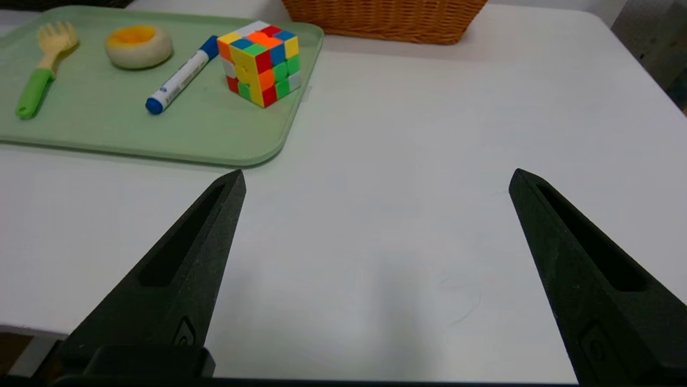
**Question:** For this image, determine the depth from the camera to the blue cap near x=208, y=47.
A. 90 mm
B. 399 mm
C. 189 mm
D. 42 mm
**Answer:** B.

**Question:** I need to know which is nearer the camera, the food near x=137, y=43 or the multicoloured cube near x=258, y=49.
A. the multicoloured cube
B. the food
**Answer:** A.

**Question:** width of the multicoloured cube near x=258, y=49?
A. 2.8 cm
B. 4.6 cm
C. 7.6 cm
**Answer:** C.

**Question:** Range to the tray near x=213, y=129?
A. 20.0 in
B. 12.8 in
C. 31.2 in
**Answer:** B.

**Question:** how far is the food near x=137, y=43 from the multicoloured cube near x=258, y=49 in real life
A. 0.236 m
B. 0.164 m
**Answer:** B.

